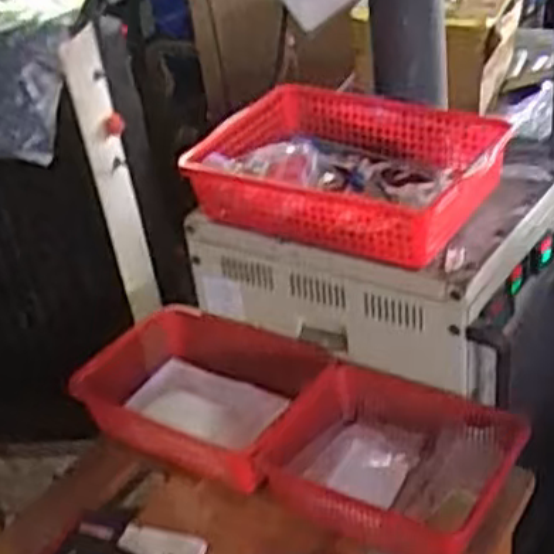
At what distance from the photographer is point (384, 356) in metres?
1.143

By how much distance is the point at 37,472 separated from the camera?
5.149 ft

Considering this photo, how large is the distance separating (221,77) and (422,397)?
147.1 cm

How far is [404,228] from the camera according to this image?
1.034 m

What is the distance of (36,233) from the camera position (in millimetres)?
1343

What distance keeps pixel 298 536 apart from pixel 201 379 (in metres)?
0.262

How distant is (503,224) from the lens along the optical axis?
1124 mm

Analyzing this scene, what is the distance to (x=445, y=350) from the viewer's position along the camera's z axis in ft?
3.561

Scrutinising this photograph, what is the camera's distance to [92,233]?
1341 mm

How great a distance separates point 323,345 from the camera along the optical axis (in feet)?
3.925

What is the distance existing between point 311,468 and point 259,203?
323 mm

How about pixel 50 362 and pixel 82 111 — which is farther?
pixel 50 362

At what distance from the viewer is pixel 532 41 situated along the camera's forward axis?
1.885 metres

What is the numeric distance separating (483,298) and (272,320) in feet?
0.969

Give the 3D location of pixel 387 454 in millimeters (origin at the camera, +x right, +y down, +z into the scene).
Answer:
(132, 213, 1104)

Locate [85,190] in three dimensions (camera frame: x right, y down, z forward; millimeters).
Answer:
(-263, -119, 1312)

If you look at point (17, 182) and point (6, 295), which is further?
point (6, 295)

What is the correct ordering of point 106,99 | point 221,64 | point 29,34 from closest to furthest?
point 29,34
point 106,99
point 221,64

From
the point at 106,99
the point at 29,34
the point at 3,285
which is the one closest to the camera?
the point at 29,34

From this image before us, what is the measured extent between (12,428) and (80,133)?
0.541m

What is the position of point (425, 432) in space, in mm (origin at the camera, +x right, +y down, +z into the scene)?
(181, 190, 1117)

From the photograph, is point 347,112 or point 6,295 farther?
point 6,295

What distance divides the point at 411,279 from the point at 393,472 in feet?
0.762
